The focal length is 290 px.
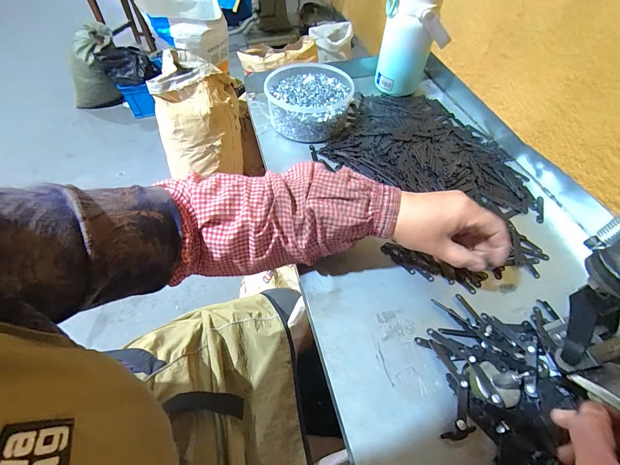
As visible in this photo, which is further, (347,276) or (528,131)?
(528,131)

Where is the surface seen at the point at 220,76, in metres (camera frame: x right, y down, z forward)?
(-0.356, -0.624, 1.161)

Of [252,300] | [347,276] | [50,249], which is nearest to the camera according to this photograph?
[50,249]

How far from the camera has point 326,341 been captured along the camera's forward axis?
0.314 meters

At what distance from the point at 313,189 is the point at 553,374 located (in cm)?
30.4

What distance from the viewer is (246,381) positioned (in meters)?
0.524

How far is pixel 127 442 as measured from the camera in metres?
0.208

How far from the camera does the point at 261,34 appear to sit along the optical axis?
244.8 cm

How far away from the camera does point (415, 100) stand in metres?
0.589

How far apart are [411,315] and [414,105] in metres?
0.436

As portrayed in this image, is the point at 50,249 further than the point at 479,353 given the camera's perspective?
No

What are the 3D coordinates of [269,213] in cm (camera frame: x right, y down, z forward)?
(-4.1, -2.0, 29.5)

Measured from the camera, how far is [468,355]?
29.8 centimetres

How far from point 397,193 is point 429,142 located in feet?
0.796

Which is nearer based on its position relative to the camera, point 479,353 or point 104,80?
point 479,353

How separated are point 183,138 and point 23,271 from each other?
106.1 cm

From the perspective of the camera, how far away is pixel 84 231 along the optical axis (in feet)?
0.681

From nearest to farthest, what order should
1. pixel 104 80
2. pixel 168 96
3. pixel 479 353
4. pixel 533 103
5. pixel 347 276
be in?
pixel 479 353
pixel 347 276
pixel 168 96
pixel 533 103
pixel 104 80

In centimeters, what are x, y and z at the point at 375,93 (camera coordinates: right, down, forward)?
(13.6, -29.0, 60.8)

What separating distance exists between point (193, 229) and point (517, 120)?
146.1cm

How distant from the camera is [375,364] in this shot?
0.302m

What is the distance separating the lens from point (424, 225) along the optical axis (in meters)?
0.288

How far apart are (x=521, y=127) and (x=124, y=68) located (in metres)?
2.098
